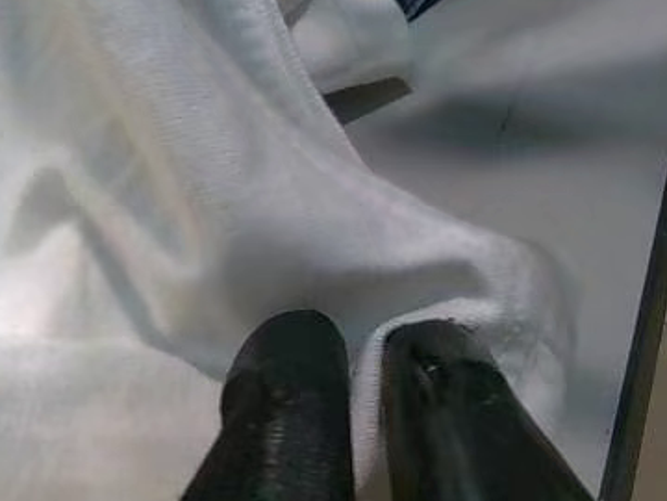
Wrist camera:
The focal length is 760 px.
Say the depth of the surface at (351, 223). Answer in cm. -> 9.9
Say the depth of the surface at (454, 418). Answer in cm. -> 6.8
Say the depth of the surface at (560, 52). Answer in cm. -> 22.0
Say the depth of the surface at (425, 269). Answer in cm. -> 9.8
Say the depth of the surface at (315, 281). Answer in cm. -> 9.6
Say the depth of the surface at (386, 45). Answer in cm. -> 23.4
